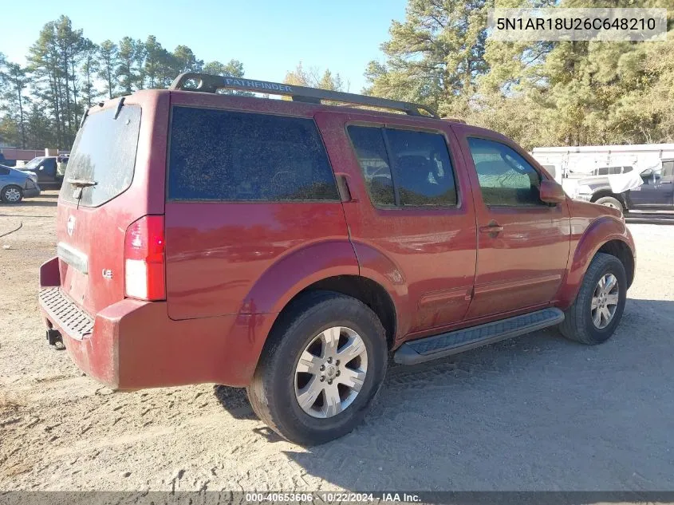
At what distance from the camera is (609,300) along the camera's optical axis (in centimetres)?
504

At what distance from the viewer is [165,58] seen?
70.8 m

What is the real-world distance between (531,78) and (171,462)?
32366 millimetres

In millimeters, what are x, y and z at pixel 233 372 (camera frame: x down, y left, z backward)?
(628, 544, -2779)

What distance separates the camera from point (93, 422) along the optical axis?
3.28m

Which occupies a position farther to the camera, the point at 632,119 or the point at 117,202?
the point at 632,119

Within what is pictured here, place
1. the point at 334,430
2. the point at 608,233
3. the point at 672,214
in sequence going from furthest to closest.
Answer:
the point at 672,214 > the point at 608,233 > the point at 334,430

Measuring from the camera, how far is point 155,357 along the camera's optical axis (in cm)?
257

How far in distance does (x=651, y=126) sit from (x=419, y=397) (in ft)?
92.8

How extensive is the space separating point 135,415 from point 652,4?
3031cm

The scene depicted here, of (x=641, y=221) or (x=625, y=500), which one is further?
(x=641, y=221)

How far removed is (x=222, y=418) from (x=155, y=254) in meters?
1.39

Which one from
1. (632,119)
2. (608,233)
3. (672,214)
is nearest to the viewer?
(608,233)

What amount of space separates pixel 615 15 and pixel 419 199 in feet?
92.9

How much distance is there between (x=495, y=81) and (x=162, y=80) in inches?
2037

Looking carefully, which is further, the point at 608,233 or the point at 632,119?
the point at 632,119

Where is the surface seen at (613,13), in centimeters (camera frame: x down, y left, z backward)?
(-1179, -1363, -2609)

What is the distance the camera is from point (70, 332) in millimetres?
2883

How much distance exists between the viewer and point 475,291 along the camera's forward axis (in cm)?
388

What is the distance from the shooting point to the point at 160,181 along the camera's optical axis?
2555mm

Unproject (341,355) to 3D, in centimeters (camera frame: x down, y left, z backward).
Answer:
(60, -3, -311)

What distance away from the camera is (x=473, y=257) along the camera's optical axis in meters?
3.79

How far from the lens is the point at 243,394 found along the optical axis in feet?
12.2
